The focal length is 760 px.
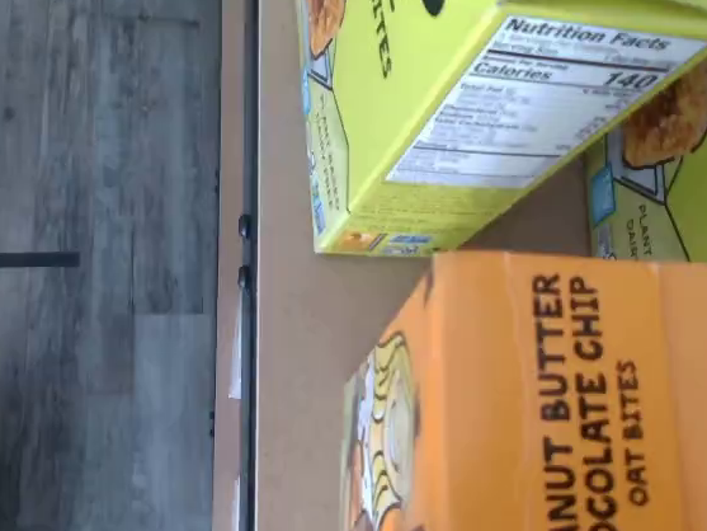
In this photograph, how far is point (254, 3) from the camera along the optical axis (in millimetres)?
312

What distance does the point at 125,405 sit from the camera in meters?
0.917

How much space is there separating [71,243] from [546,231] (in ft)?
2.623

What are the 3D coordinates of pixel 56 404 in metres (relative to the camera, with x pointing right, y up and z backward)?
(-0.352, -0.165, -0.905)

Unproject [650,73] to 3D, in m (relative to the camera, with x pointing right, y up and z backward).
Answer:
(0.059, 0.038, -0.155)

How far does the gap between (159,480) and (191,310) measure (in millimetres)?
209

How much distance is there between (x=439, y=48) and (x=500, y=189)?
2.60 inches

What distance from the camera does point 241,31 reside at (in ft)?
3.316

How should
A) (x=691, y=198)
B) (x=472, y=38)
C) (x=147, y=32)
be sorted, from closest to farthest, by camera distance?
(x=472, y=38)
(x=691, y=198)
(x=147, y=32)

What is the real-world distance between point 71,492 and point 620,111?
33.80 inches

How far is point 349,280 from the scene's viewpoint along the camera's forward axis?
26.8 cm

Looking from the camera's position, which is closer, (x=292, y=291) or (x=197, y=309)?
(x=292, y=291)

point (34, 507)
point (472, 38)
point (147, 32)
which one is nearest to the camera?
point (472, 38)

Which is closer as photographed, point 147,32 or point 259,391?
point 259,391

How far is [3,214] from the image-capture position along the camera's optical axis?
962 mm

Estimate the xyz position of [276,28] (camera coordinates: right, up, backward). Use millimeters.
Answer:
(-29, 90, -295)

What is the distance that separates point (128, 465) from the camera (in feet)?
2.946

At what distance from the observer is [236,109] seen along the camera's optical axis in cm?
98.1

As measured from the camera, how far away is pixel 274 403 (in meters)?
0.251

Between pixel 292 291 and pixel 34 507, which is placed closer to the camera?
pixel 292 291

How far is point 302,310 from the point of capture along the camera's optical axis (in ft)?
0.861

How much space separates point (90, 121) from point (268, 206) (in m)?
0.823

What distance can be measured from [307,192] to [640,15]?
0.155 metres
